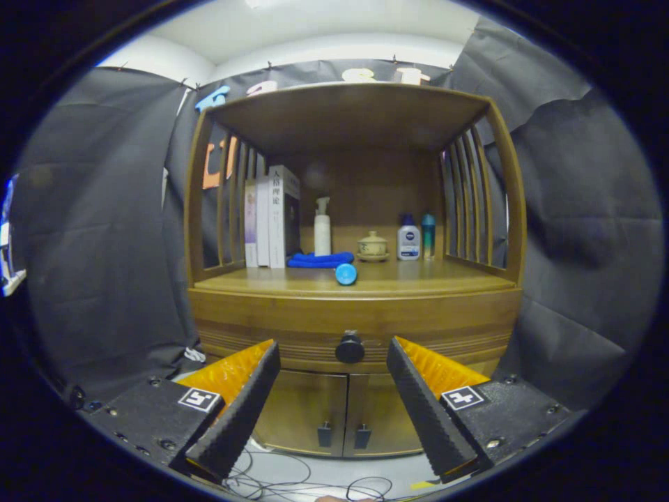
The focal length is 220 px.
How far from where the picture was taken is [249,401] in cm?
7.5

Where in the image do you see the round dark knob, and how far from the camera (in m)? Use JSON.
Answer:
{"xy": [350, 348], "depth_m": 0.263}

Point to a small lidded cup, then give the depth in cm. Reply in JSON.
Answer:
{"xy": [372, 245], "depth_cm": 55.7}

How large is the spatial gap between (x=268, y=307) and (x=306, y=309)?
0.056m

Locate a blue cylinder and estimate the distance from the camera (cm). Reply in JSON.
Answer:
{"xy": [345, 272], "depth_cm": 34.2}

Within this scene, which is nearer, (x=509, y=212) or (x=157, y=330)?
(x=509, y=212)

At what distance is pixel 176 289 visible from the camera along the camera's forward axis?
3.240 ft

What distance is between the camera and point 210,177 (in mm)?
917

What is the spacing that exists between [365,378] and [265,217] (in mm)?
435

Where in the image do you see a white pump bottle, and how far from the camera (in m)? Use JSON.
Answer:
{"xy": [323, 226], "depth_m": 0.595}

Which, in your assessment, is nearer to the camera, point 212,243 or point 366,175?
point 366,175

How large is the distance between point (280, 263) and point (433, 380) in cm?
46.0

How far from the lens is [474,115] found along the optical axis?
0.305 m

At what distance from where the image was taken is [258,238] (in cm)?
51.1

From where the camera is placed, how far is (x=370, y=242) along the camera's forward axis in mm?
559

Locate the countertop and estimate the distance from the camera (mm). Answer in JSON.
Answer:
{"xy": [426, 283], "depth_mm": 321}

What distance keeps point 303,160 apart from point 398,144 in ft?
0.948

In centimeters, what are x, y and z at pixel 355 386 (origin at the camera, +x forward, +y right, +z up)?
(29.1, 3.2, -24.5)

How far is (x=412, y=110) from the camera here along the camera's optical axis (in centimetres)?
34.0

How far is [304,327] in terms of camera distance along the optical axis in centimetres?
29.6

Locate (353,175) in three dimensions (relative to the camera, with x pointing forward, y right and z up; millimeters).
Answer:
(619, 56, 253)

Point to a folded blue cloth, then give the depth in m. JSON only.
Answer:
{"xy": [318, 261], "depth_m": 0.508}

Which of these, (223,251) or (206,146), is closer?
(206,146)
